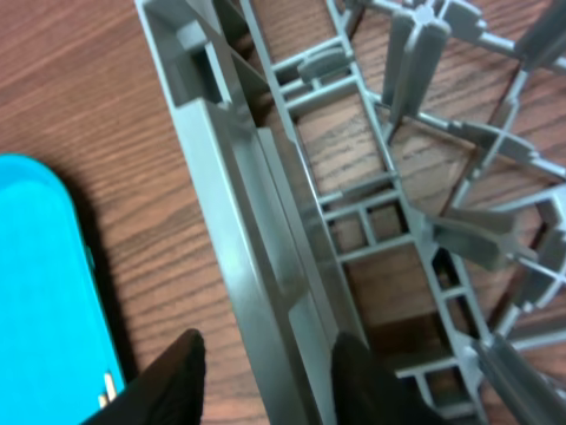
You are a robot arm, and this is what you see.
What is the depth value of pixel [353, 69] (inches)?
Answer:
6.5 in
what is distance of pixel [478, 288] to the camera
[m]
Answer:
0.166 m
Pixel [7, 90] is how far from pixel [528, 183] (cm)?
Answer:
29.2 cm
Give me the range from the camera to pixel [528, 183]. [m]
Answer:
0.162 m
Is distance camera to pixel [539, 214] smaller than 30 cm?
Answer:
Yep
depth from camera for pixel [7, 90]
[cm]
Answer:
23.2 cm
